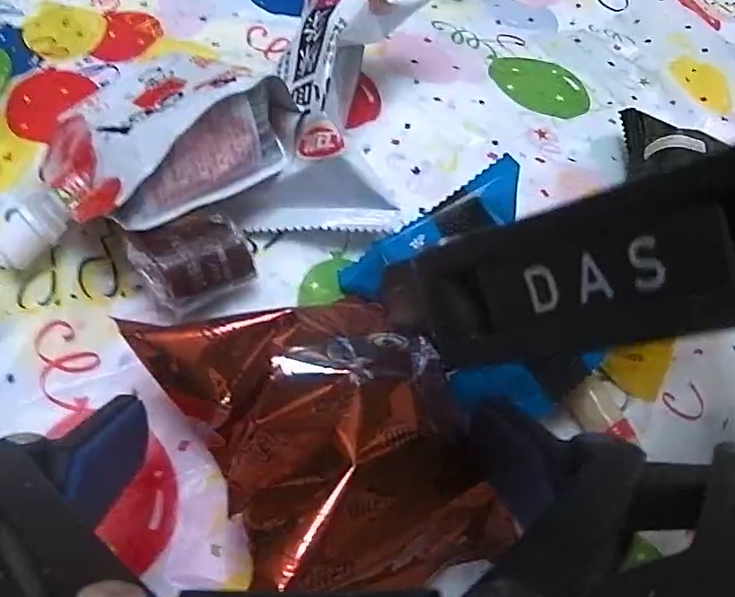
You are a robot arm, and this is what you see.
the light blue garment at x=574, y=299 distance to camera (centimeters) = light blue garment not visible
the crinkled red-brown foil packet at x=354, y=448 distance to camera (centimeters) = 14
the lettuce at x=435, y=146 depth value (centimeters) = no lettuce visible
